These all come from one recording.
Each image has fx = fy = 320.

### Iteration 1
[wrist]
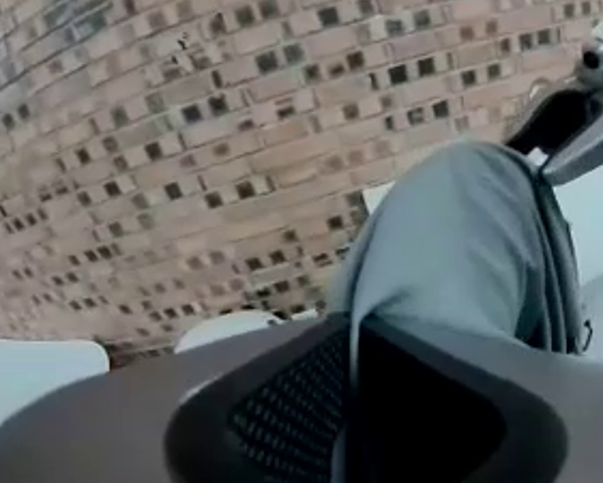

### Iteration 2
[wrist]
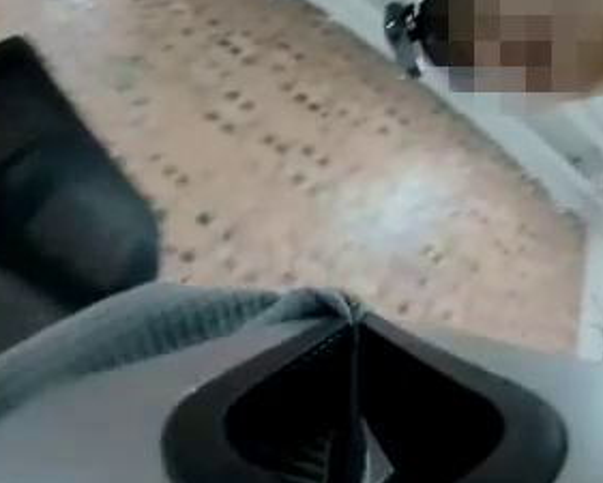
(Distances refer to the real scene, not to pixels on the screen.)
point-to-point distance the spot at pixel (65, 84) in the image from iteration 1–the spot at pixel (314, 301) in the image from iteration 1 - 100.5cm
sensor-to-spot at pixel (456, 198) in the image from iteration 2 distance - 134.0cm
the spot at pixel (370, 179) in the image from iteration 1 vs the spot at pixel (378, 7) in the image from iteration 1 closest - The spot at pixel (378, 7) in the image from iteration 1
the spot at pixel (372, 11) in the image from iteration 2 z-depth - 128.0cm
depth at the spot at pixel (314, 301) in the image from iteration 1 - 114.6cm
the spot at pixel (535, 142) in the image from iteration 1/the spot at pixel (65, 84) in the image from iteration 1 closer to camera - The spot at pixel (535, 142) in the image from iteration 1
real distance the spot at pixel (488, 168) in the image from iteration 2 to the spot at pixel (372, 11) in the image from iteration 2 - 100.7cm
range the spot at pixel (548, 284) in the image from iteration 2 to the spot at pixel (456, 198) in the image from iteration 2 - 72.4cm
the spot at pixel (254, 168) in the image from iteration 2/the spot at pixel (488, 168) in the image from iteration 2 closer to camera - The spot at pixel (254, 168) in the image from iteration 2
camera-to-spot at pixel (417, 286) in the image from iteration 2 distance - 119.3cm
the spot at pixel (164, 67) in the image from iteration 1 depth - 69.4cm
